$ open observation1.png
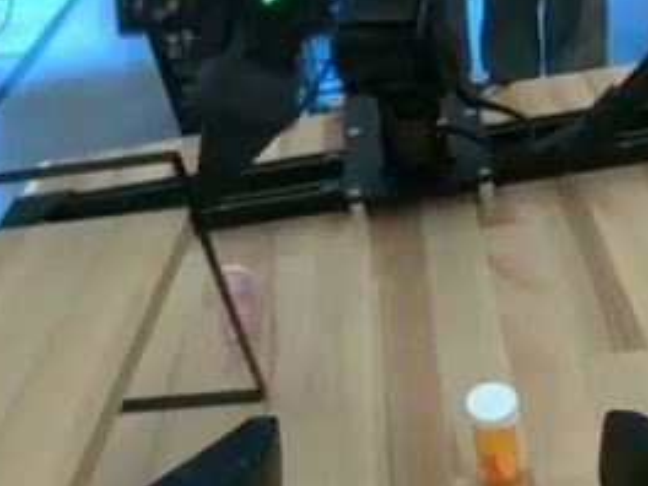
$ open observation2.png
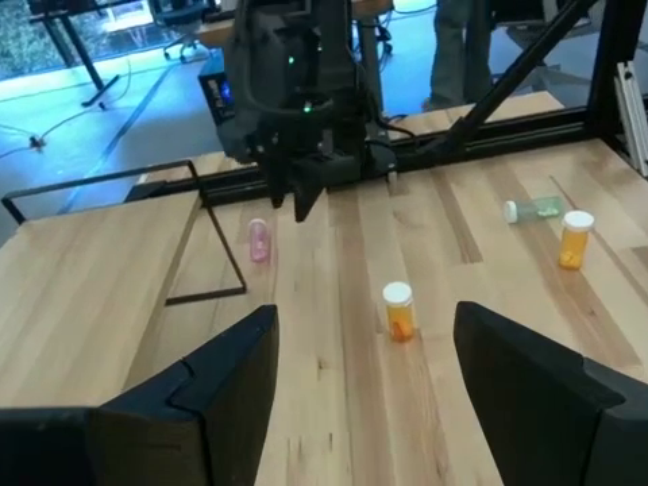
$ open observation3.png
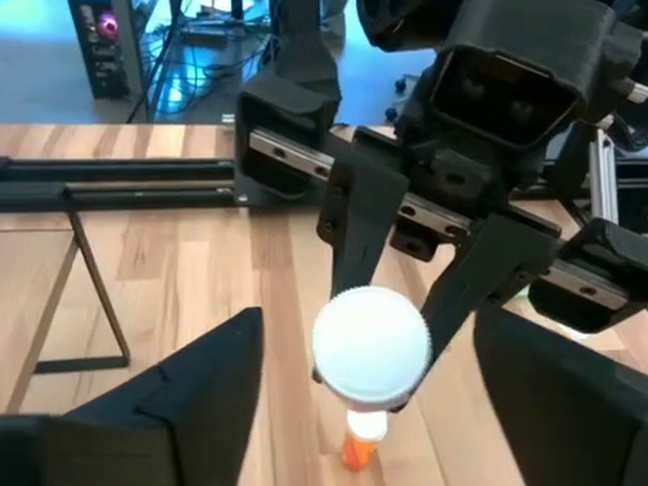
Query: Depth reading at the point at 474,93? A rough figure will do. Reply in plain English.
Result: 16 centimeters or so.
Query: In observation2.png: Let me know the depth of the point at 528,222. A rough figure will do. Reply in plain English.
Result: I'd say 53 centimeters.
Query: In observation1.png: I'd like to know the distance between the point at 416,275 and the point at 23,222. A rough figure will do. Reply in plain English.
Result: The distance is about 37 centimeters.
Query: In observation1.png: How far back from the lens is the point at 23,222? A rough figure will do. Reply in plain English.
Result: 73 centimeters, roughly.
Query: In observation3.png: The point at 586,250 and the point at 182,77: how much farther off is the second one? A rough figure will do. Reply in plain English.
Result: Looks like 215 centimeters.
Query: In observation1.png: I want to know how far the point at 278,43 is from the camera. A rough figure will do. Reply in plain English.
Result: I'd say 43 centimeters.
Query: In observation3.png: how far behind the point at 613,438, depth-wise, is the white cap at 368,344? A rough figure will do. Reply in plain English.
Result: My estimate is 4 centimeters.
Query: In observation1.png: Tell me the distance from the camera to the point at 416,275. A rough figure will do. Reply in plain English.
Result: 59 centimeters, roughly.
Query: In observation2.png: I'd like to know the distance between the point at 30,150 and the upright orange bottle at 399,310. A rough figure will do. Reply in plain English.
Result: roughly 380 centimeters
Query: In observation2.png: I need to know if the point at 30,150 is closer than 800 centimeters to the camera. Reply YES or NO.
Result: YES
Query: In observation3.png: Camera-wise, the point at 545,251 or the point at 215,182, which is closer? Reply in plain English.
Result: The nearer one is the point at 545,251.
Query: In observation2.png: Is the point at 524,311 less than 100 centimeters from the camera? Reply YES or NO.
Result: YES
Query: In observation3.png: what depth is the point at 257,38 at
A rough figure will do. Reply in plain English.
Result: Around 273 centimeters.
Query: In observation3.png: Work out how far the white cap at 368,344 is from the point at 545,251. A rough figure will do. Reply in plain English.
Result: Estimated: 10 centimeters.
